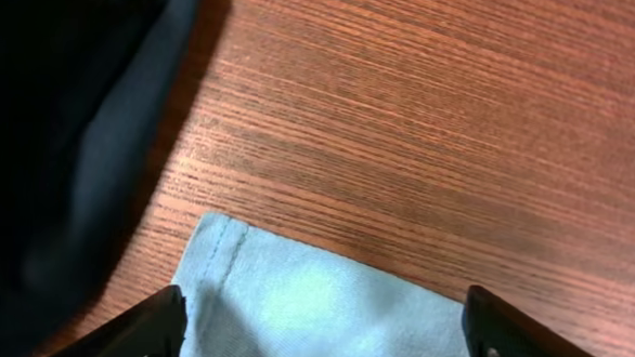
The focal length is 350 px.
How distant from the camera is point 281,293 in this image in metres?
0.116

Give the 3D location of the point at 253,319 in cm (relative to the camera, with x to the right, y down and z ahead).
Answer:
(-2.1, 4.6, 11.5)

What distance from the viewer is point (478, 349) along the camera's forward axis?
0.086 meters

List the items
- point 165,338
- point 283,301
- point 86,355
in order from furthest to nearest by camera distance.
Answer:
point 283,301 → point 165,338 → point 86,355

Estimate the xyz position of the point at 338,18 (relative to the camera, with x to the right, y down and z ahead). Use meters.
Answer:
(0.008, -0.058, 0.127)

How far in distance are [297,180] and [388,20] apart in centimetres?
6.7

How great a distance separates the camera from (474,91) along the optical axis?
0.125m

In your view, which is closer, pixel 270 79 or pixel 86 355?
pixel 86 355

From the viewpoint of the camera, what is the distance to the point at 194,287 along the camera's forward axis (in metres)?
0.115

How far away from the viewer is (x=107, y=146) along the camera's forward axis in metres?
0.104

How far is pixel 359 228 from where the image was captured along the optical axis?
11.9 cm

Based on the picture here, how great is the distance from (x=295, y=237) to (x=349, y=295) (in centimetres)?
2.6

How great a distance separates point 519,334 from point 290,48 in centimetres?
10.8

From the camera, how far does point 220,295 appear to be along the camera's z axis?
0.378 ft

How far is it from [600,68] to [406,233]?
97 mm

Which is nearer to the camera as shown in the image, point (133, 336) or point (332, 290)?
point (133, 336)

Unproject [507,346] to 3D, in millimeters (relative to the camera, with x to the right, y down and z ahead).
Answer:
(40, 36, 72)

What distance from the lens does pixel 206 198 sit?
4.66 inches

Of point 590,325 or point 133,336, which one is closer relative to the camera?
point 133,336

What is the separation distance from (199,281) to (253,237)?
2.2 cm

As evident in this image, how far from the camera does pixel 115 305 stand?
0.114 m

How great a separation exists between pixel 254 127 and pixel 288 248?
0.043 meters

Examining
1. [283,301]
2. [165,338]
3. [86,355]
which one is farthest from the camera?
[283,301]
